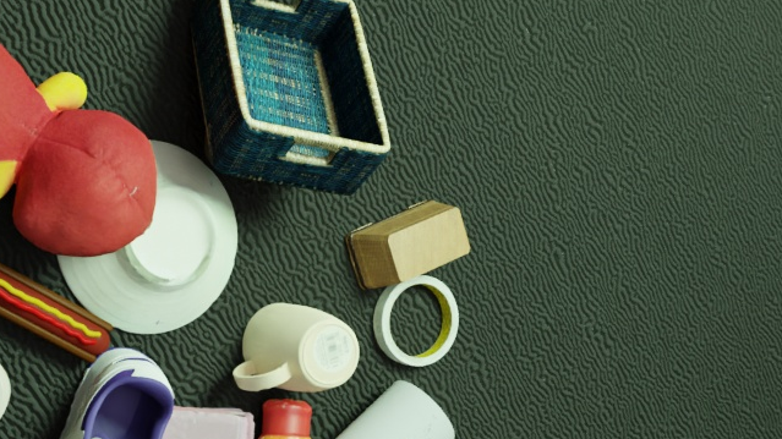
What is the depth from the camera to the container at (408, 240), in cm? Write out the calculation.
Edges: (353, 266), (463, 222)
Physical size across the line of sight ≈ 11.9 cm
Apparent size = √((463 - 353)² + (266 - 222)²) = 118 px
Focal length ≈ 1120 px
Distance = focal length × physical size / apparent size = 1120 × 11.9 / 118 = 112.9 cm
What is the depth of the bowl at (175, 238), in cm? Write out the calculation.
Edges: (217, 176), (102, 320)
Physical size across the line of sight ≈ 16.5 cm
Apparent size = √((217 - 102)² + (320 - 176)²) = 184 px
Distance = focal length × physical size / apparent size = 1120 × 16.5 / 184 = 100.4 cm
